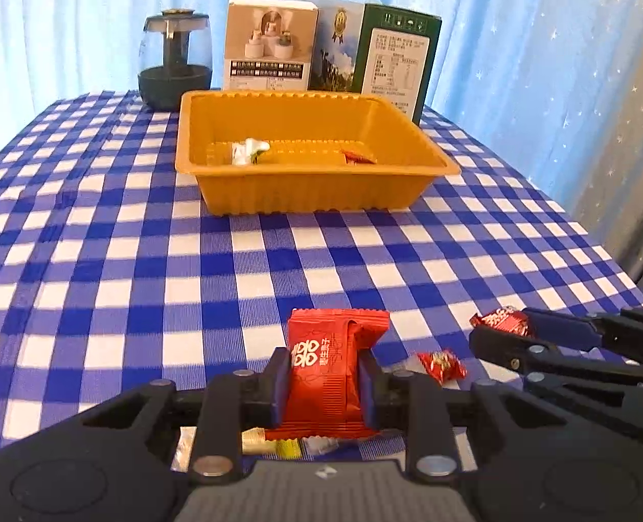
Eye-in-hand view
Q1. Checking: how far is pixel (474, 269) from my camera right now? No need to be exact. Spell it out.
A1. three hundred fifty-one millimetres

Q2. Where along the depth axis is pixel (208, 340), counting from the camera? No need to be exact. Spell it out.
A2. two hundred fifty millimetres

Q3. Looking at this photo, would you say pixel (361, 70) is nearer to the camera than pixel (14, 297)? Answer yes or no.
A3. no

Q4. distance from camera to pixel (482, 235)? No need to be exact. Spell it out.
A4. three hundred ninety-nine millimetres

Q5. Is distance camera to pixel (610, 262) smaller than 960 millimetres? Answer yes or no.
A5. yes

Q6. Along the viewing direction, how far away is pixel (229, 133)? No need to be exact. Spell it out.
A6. four hundred sixty-one millimetres

